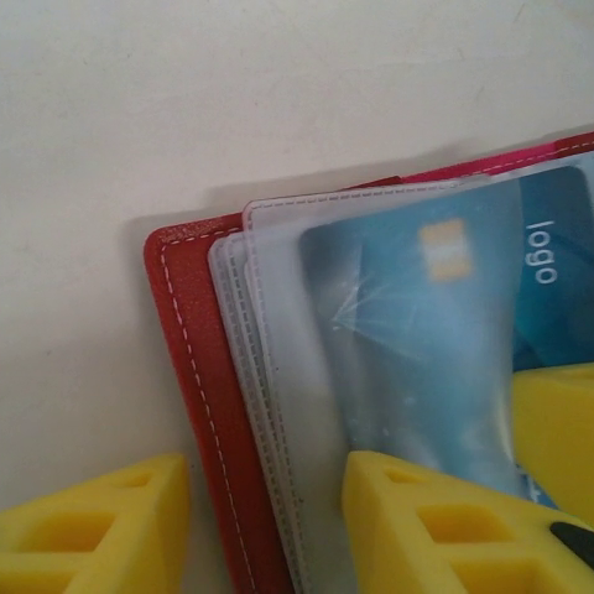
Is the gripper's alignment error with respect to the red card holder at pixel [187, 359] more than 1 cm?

Yes.

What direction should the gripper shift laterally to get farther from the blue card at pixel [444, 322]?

left

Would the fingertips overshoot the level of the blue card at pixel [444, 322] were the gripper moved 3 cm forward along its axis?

Yes.

